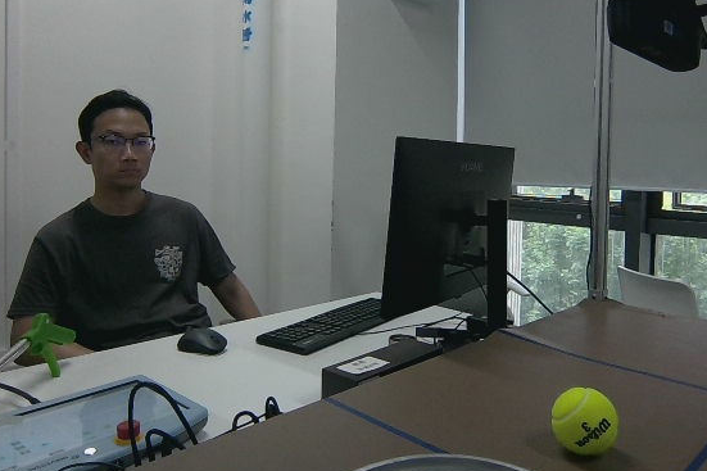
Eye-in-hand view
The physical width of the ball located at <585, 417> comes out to 6.6 centimetres.
